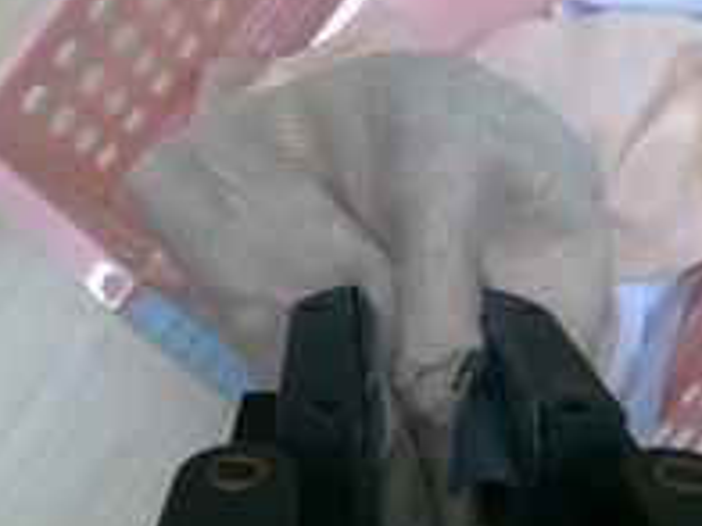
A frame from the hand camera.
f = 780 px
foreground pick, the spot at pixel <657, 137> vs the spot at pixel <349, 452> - The spot at pixel <349, 452>
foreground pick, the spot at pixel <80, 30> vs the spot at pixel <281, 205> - The spot at pixel <281, 205>
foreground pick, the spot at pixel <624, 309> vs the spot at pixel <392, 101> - The spot at pixel <392, 101>
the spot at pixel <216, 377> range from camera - 18.2 centimetres
